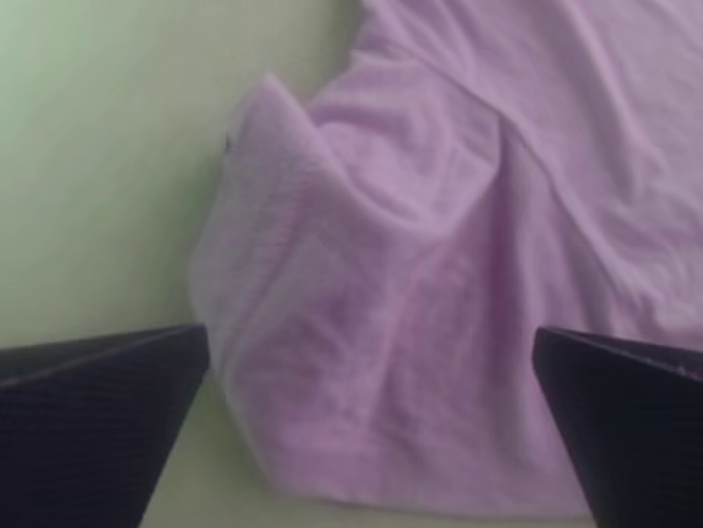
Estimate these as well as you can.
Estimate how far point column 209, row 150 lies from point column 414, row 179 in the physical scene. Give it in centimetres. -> 7 centimetres.
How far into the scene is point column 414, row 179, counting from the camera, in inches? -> 7 inches.
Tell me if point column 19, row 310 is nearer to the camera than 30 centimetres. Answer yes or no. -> Yes.
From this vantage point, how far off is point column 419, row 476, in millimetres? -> 164 millimetres.
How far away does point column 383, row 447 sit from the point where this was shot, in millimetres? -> 165 millimetres.
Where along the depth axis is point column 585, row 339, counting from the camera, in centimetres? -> 9 centimetres.
